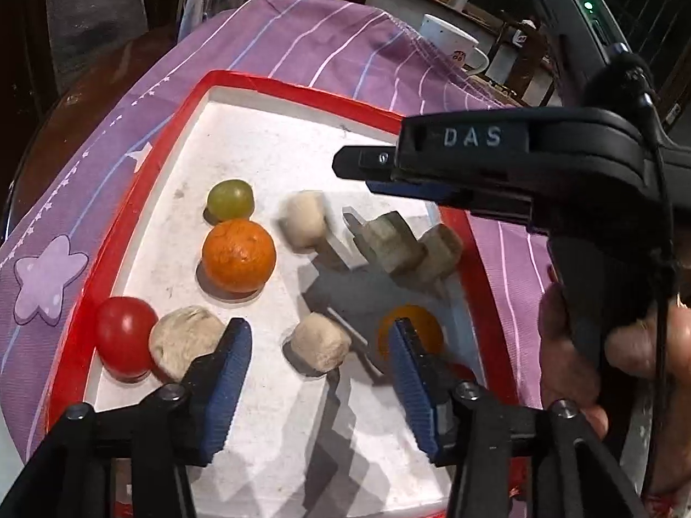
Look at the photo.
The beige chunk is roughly 0.026 m across.
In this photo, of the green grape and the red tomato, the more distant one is the green grape.
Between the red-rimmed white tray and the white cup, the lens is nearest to the red-rimmed white tray.
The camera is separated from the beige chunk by 0.136 m.
